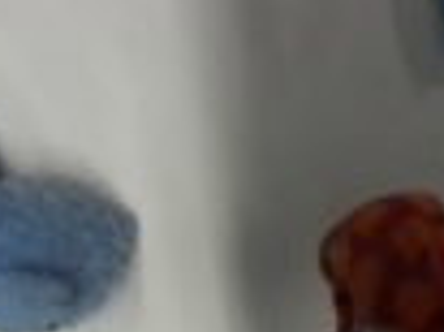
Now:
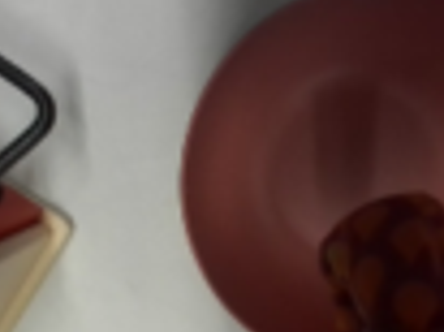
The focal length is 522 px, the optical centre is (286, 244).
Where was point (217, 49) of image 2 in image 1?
out of view
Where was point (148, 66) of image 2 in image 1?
out of view
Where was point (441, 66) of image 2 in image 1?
out of view
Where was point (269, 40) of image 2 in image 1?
out of view
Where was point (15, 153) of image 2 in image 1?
out of view
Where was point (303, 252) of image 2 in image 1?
out of view
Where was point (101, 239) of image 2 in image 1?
out of view
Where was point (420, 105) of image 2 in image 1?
out of view
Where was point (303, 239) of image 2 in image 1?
out of view
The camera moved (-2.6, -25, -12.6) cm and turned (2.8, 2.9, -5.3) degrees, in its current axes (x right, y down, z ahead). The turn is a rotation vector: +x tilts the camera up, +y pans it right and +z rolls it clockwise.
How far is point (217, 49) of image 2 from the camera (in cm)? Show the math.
Match in image 1: out of view, so can't triangulate
Depth by eye ≈ 27.7 cm
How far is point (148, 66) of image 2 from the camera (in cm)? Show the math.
Match in image 1: out of view, so can't triangulate
Depth by eye ≈ 27.9 cm
